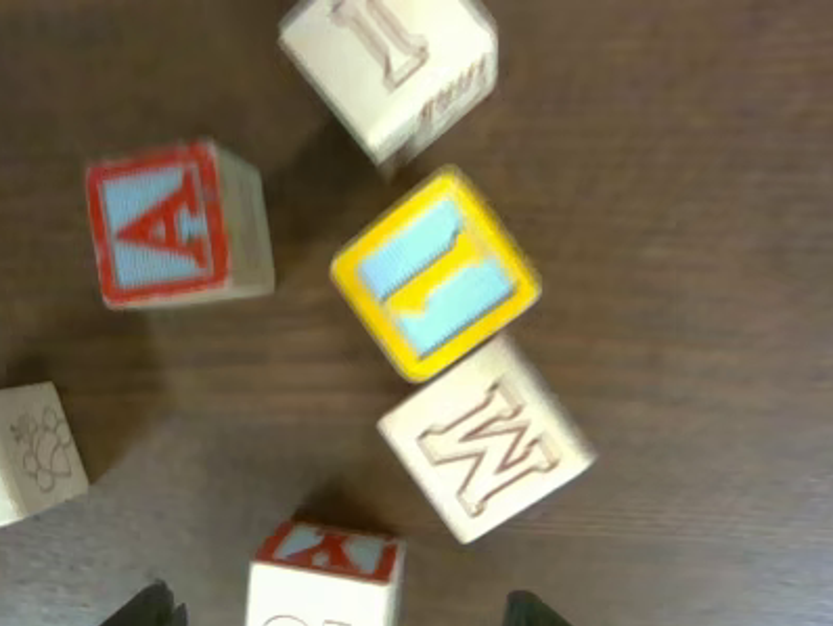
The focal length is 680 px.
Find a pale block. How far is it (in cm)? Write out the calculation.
Position in the image: (488, 442)
Opposite edges: (422, 487), (552, 395)
Apparent size = √((552 - 422)² + (487 - 395)²) = 159 px
Real size ≈ 3.1 cm
Depth = focal length · real size / apparent size = 680 · 3.1 / 159 = 13.3 cm
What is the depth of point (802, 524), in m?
0.149
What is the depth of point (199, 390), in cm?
17.5
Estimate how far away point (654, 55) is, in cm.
14.6
